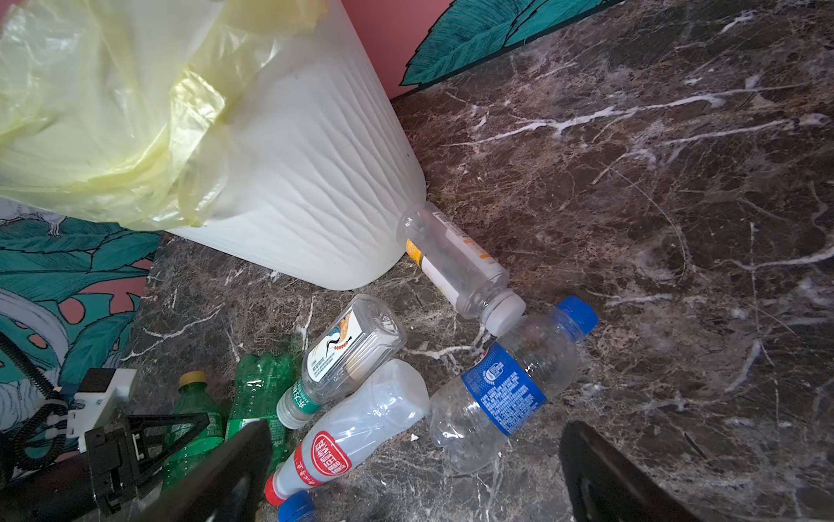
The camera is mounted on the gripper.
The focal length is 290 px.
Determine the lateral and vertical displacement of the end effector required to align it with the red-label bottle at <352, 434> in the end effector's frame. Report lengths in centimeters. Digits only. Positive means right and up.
[-5.2, -15.1]
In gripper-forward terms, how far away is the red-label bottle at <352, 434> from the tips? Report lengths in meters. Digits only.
0.110
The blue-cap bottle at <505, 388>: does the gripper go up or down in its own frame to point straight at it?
down
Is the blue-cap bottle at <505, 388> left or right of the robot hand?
right
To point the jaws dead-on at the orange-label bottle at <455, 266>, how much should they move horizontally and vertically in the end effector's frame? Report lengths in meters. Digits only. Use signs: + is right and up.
[+0.042, -0.032]
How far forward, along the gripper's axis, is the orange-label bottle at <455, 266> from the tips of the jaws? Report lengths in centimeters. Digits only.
18.2
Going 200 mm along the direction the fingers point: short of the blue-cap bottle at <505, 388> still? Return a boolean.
False
